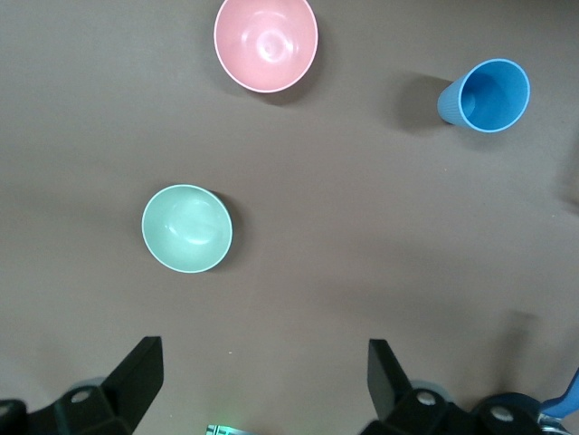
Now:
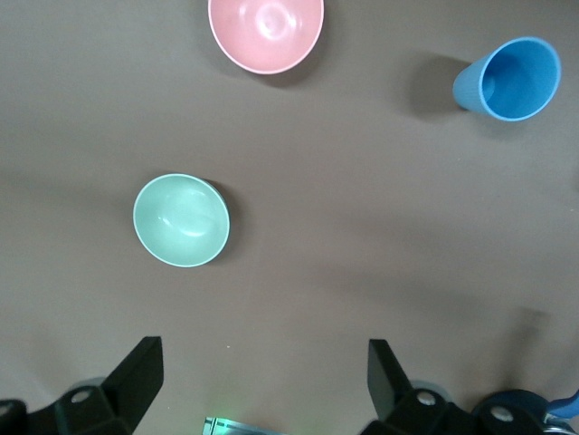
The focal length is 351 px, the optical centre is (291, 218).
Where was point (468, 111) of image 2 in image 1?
[451, 124]
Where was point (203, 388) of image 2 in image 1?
[205, 395]
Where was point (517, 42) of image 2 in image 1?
[491, 62]
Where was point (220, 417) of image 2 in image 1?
[222, 425]
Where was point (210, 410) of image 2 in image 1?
[212, 417]
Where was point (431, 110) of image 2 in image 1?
[418, 124]
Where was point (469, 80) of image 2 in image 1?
[450, 97]
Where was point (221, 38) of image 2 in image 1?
[225, 61]
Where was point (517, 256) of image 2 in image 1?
[504, 260]
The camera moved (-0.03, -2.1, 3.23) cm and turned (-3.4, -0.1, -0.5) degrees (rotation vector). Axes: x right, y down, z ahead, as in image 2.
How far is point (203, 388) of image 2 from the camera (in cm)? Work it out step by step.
Same point in image 1: (205, 395)
Lens distortion: small
Corrected for the turn = (205, 395) rotated by (3.4, 0.1, 0.5) degrees = (207, 369)
Shift in y = 369 - 388 = -19 px
Pixels from centre = 369 - 218 = 151 px
Depth = (focal length × move down - pixels from centre × move ahead) / shift = (351 × (-2.1) - 151 × 3.23) / (-19) = (-737.1 - 487.73) / (-19) = -1224.83 / (-19) = 64.5 cm
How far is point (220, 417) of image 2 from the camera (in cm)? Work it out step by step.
Same point in image 1: (222, 425)
Lens distortion: small
Corrected for the turn = (222, 425) rotated by (3.4, 0.1, 0.5) degrees = (223, 397)
Shift in y = 397 - 417 = -20 px
Pixels from centre = 397 - 218 = 179 px
Depth = (focal length × move down - pixels from centre × move ahead) / shift = (351 × (-2.1) - 179 × 3.23) / (-20) = (-737.1 - 578.17) / (-20) = -1315.27 / (-20) = 65.8 cm
